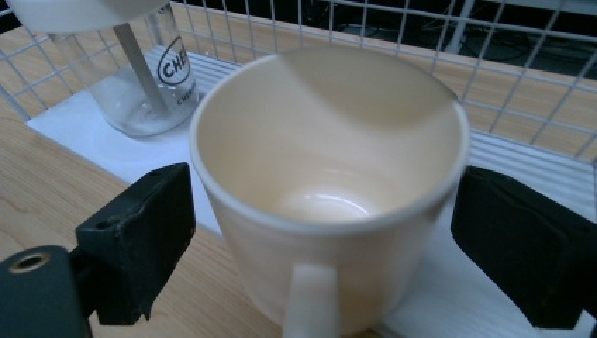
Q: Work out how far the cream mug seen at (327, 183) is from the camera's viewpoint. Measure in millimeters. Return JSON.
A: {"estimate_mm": 155}
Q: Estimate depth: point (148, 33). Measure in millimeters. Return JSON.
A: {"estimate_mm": 173}
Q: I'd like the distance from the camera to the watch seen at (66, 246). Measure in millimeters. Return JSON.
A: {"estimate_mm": null}
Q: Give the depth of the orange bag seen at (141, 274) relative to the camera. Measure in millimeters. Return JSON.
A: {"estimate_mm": null}
